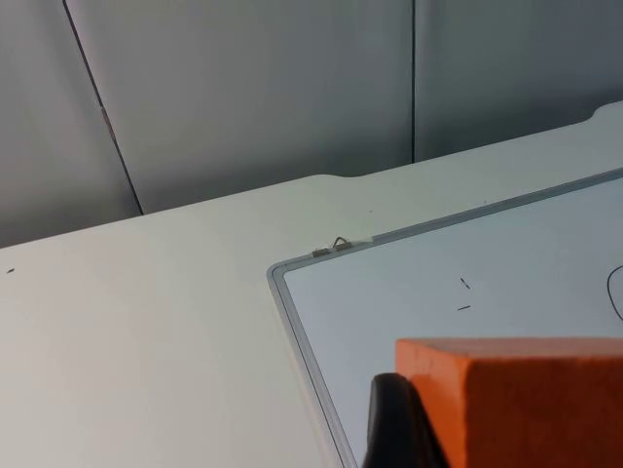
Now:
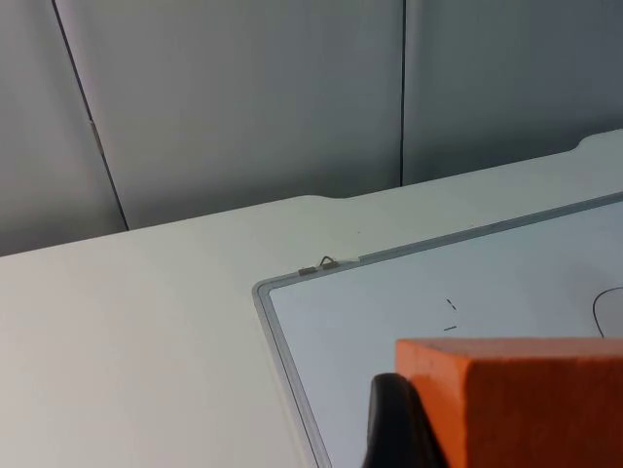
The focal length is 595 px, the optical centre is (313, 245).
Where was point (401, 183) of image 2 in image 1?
[413, 159]
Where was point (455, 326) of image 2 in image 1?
[468, 305]
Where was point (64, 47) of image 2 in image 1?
[72, 34]
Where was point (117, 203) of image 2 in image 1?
[130, 187]
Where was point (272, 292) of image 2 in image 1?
[286, 274]
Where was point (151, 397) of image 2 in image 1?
[172, 382]
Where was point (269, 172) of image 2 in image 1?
[279, 152]
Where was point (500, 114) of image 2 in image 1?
[513, 86]
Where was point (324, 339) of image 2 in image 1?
[339, 322]
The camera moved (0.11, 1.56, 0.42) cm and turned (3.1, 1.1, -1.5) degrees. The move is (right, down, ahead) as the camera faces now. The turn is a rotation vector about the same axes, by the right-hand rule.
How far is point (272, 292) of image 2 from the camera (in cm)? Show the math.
Match in image 1: (286, 274)
Lens distortion: small
With the camera's turn undone = (286, 274) rotated by (-3.1, -1.1, 1.5) degrees = (273, 306)
Shift in y = 306 - 292 = 14 px
Pixels from centre = 306 - 245 = 61 px
Depth = (focal length * move down - pixels from centre * move ahead) / shift = (595 * 1.56 - 61 * 0.42) / 14 = (928.2 - 25.62) / 14 = 902.58 / 14 = 64.5 cm
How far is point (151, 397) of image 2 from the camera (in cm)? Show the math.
Match in image 1: (172, 382)
Lens distortion: small
With the camera's turn undone = (172, 382) rotated by (-3.1, -1.1, 1.5) degrees = (154, 413)
Shift in y = 413 - 397 = 16 px
Pixels from centre = 413 - 245 = 168 px
Depth = (focal length * move down - pixels from centre * move ahead) / shift = (595 * 1.56 - 168 * 0.42) / 16 = (928.2 - 70.56) / 16 = 857.64 / 16 = 53.6 cm
